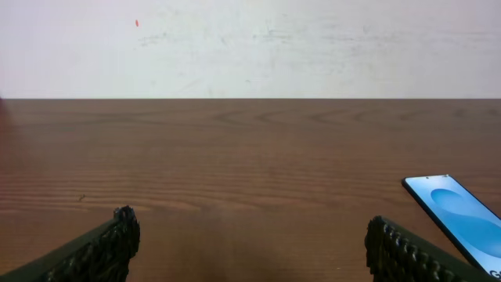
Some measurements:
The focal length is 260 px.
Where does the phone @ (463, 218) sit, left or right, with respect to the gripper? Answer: right
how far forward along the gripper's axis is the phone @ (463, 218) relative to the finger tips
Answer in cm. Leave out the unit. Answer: 16
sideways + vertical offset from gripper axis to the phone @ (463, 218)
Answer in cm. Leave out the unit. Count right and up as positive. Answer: 25, -14
